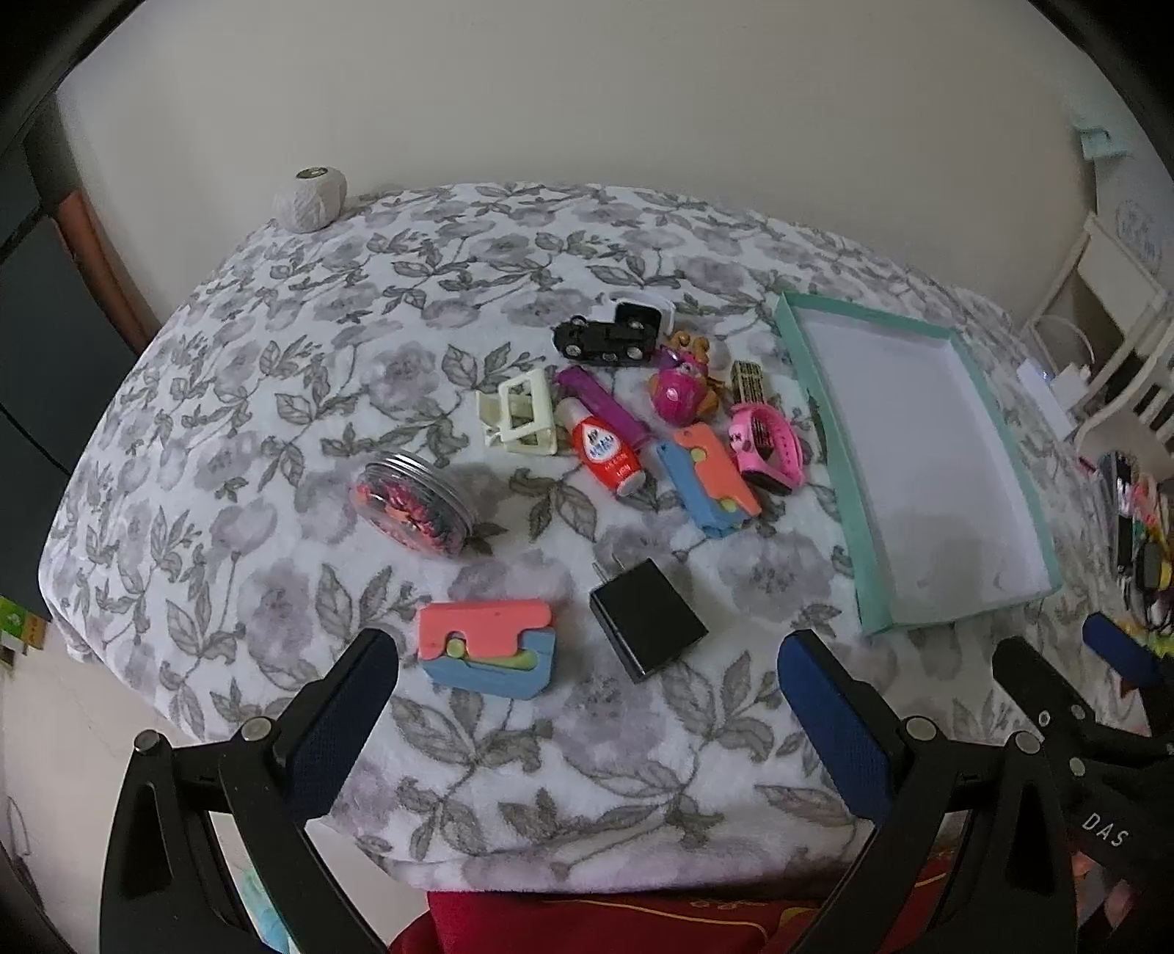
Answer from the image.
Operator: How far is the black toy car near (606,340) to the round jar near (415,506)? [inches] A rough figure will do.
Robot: It comes to 7 inches.
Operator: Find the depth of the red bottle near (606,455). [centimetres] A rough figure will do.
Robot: Close to 27 centimetres.
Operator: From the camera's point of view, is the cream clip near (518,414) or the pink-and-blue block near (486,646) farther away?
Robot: I'd go with the cream clip.
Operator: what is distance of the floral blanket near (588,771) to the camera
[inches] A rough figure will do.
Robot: About 8 inches.
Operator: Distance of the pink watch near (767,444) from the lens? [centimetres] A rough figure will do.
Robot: 28 centimetres or so.
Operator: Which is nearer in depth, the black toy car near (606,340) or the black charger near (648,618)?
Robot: The black charger is in front.
